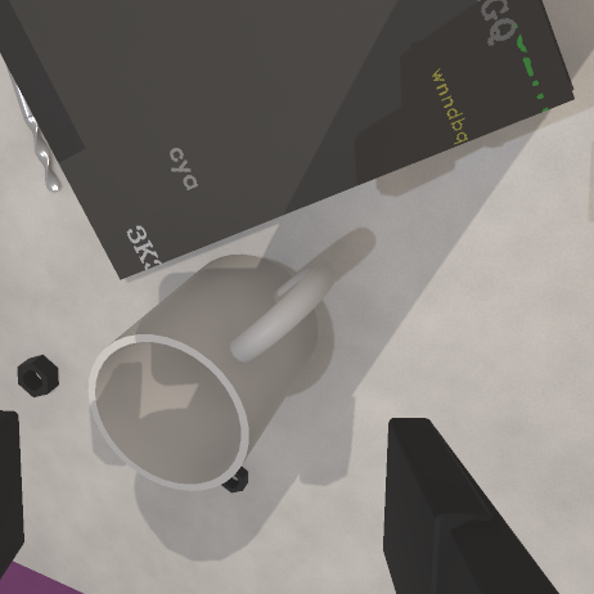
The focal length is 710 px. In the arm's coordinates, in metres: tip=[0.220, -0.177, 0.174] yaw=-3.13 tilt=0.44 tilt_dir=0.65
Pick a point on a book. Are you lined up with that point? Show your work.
Book: at (260, 89)
Spot straight below the gripper: (408, 188)
Error right in the picture ≈ -0.054 m
Error up in the picture ≈ 0.038 m
Picture right, in the arm's axes = (cos(yaw), sin(yaw)) = (cos(-3.13), sin(-3.13)) = (-1.000, -0.012)
Picture up, in the arm's axes = (-sin(yaw), cos(yaw)) = (0.012, -1.000)
Move = error right · picture right + error up · picture up = -0.054 · (-1.000, -0.012) + 0.038 · (0.012, -1.000) = (0.054, -0.037) m
New position = tip + move = (0.220, -0.177) + (0.054, -0.037) = (0.274, -0.214) m
Length of the move = √(0.054² + (-0.037)²) = 0.065 m
Lined up (within 0.02 m)? 0.065 ≥ 0.02, so no
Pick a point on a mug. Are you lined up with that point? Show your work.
Mug: at (181, 396)
Spot straight below the gripper: (408, 188)
Error right in the picture ≈ -0.084 m
Error up in the picture ≈ -0.093 m
Picture right, in the arm's axes = (cos(yaw), sin(yaw)) = (cos(-3.13), sin(-3.13)) = (-1.000, -0.012)
Picture up, in the arm's axes = (-sin(yaw), cos(yaw)) = (0.012, -1.000)
Move = error right · picture right + error up · picture up = -0.084 · (-1.000, -0.012) + (-0.093) · (0.012, -1.000) = (0.083, 0.094) m
New position = tip + move = (0.220, -0.177) + (0.083, 0.094) = (0.303, -0.083) m
Length of the move = √(0.083² + 0.094²) = 0.125 m
Lined up (within 0.02 m)? 0.125 ≥ 0.02, so no
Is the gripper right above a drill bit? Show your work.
Drill bit: at (37, 140)
Spot straight below the gripper: (408, 188)
Error right in the picture ≈ -0.169 m
Error up in the picture ≈ 0.006 m
Picture right, in the arm's axes = (cos(yaw), sin(yaw)) = (cos(-3.13), sin(-3.13)) = (-1.000, -0.012)
Picture up, in the arm's axes = (-sin(yaw), cos(yaw)) = (0.012, -1.000)
Move = error right · picture right + error up · picture up = -0.169 · (-1.000, -0.012) + 0.006 · (0.012, -1.000) = (0.169, -0.004) m
New position = tip + move = (0.220, -0.177) + (0.169, -0.004) = (0.389, -0.181) m
Length of the move = √(0.169² + (-0.004)²) = 0.169 m
Lined up (within 0.02 m)? 0.169 ≥ 0.02, so no
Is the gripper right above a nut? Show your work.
Nut: at (238, 484)
Spot straight below the gripper: (408, 188)
Error right in the picture ≈ -0.071 m
Error up in the picture ≈ -0.162 m
Picture right, in the arm's axes = (cos(yaw), sin(yaw)) = (cos(-3.13), sin(-3.13)) = (-1.000, -0.012)
Picture up, in the arm's axes = (-sin(yaw), cos(yaw)) = (0.012, -1.000)
Move = error right · picture right + error up · picture up = -0.071 · (-1.000, -0.012) + (-0.162) · (0.012, -1.000) = (0.069, 0.163) m
New position = tip + move = (0.220, -0.177) + (0.069, 0.163) = (0.289, -0.014) m
Length of the move = √(0.069² + 0.163²) = 0.177 m
Lined up (within 0.02 m)? 0.177 ≥ 0.02, so no
